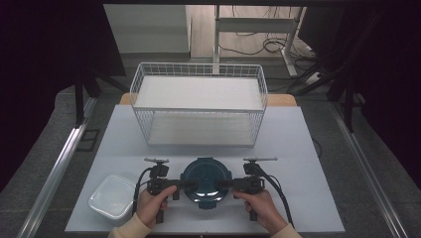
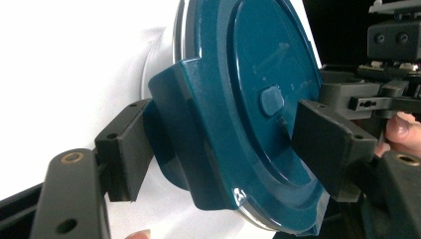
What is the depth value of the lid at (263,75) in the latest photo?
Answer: 9.9 cm
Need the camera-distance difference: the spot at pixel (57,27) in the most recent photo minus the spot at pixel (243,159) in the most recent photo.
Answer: 2.2 cm
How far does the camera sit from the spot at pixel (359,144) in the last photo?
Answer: 7.2 cm
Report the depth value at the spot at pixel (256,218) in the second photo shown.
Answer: 8.6 cm
